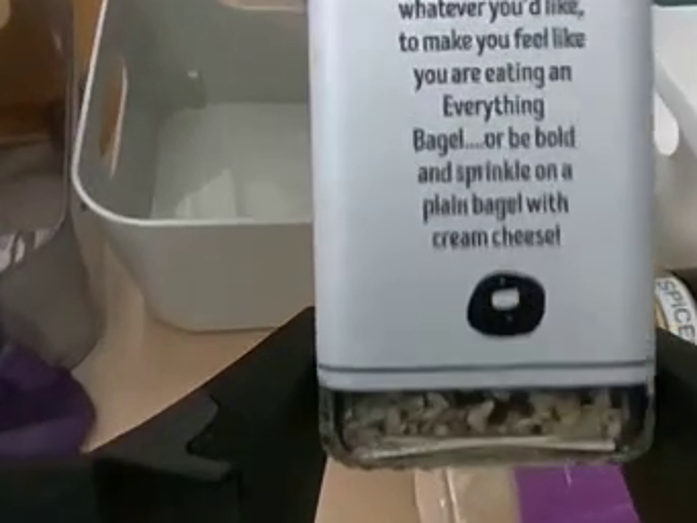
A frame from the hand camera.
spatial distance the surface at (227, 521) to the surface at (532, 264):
0.042 m
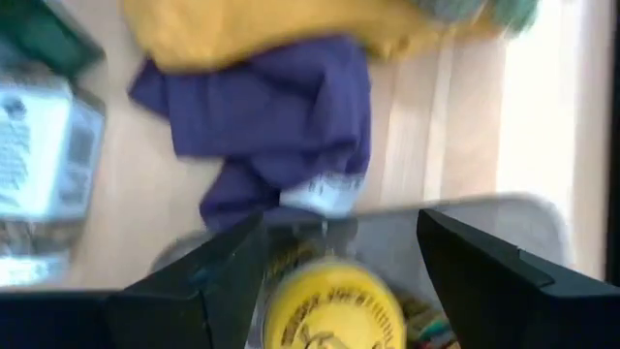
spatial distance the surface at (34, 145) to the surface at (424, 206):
0.243 m
